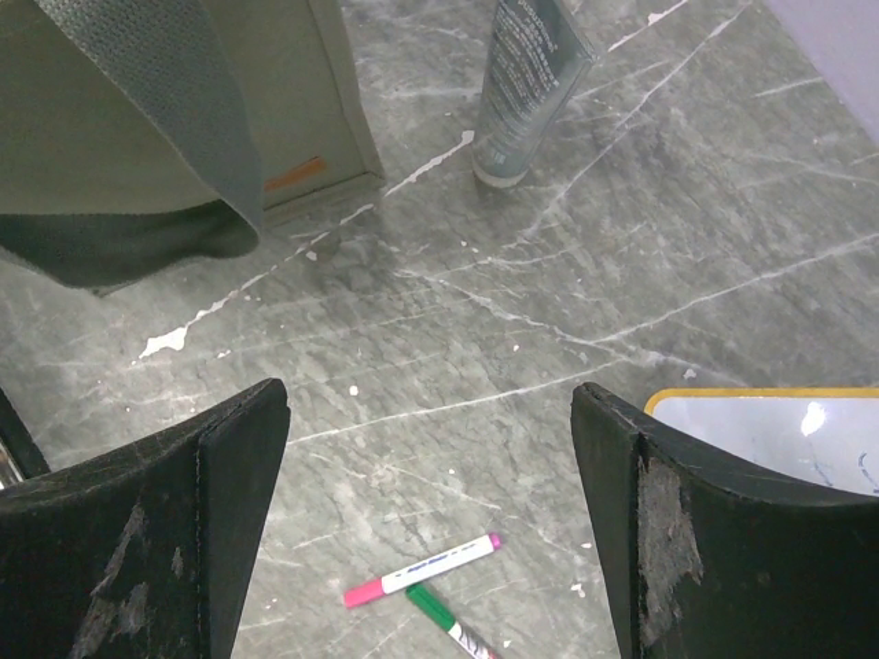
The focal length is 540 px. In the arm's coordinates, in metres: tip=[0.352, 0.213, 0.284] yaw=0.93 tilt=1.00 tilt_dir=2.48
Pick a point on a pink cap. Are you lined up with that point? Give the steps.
Pink cap: pixel (371, 591)
Where the gripper would land, going straight down: (437, 390)
Offset right in the picture ≈ -0.048 m
Offset up in the picture ≈ -0.148 m
Picture right, in the arm's axes = (cos(yaw), sin(yaw)) = (cos(0.93), sin(0.93)) = (0.598, 0.802)
Picture up, in the arm's axes = (-sin(yaw), cos(yaw)) = (-0.802, 0.598)
Move = offset right * picture right + offset up * picture up = -0.048 * (0.598, 0.802) + (-0.148) * (-0.802, 0.598) = (0.090, -0.127) m
New position = tip + move = (0.352, 0.213) + (0.090, -0.127) = (0.442, 0.086) m
Length of the move = sqrt(0.090^2 + (-0.127)^2) = 0.156 m
Lined up (within 0.02 m)? 0.156 >= 0.02, so no
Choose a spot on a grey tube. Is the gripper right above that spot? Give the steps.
Grey tube: pixel (539, 54)
Where the gripper would land, going straight down: (437, 390)
Offset right in the picture ≈ 0.052 m
Offset up in the picture ≈ 0.174 m
Picture right, in the arm's axes = (cos(yaw), sin(yaw)) = (cos(0.93), sin(0.93)) = (0.598, 0.802)
Picture up, in the arm's axes = (-sin(yaw), cos(yaw)) = (-0.802, 0.598)
Move = offset right * picture right + offset up * picture up = 0.052 * (0.598, 0.802) + 0.174 * (-0.802, 0.598) = (-0.108, 0.146) m
New position = tip + move = (0.352, 0.213) + (-0.108, 0.146) = (0.244, 0.359) m
Length of the move = sqrt((-0.108)^2 + 0.146^2) = 0.182 m
Lined up (within 0.02 m)? 0.182 >= 0.02, so no
